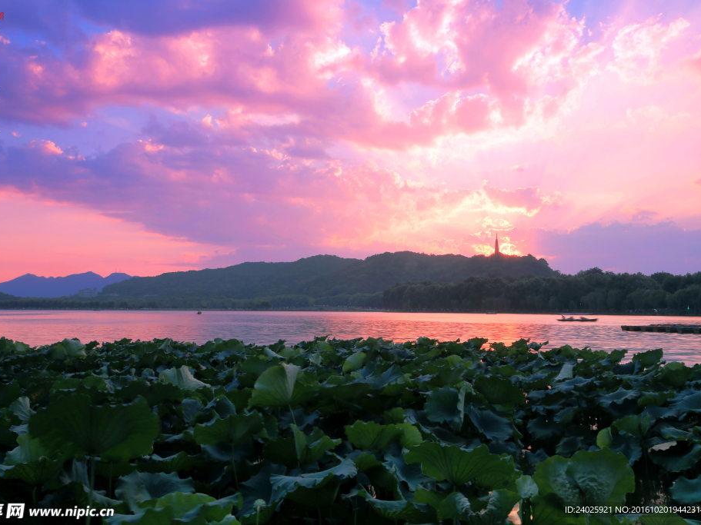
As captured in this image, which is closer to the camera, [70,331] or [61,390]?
[61,390]

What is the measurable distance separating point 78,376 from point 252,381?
8.06 ft

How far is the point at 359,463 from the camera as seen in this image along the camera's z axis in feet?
7.58

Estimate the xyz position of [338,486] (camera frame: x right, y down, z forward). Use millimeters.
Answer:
(-60, 1086, 2133)

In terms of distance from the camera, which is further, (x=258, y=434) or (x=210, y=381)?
(x=210, y=381)

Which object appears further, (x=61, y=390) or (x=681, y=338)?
(x=681, y=338)

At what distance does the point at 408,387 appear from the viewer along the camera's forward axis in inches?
163

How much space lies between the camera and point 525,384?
495 centimetres

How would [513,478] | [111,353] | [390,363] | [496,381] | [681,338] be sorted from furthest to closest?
[681,338] > [111,353] > [390,363] > [496,381] > [513,478]

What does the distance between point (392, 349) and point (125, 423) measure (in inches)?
265

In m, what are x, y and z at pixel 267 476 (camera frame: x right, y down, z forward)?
(-0.45, 1.16, 2.37)

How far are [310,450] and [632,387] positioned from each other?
392 cm

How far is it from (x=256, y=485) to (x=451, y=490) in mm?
1011

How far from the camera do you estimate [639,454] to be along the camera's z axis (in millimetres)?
3149

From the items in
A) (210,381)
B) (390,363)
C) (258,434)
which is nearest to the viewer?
(258,434)

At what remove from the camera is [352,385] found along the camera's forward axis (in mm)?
3415

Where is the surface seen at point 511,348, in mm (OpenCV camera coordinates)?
(3045, 1646, 8401)

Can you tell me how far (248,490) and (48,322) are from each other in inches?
2855

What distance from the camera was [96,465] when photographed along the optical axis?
2.45m

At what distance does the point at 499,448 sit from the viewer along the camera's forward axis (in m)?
3.26

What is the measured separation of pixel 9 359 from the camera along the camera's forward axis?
6.85m

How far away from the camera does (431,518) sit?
198cm

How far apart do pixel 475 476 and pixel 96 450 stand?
64.6 inches
